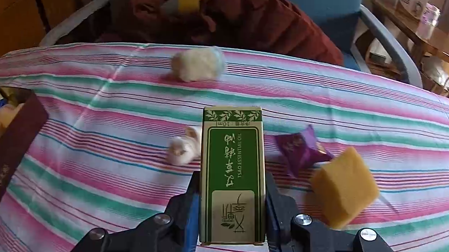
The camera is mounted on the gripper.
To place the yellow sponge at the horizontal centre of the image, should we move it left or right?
Left
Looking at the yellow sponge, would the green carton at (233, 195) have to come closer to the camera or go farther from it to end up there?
Farther
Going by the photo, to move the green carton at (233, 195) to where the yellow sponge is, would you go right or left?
Right
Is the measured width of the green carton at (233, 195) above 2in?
No
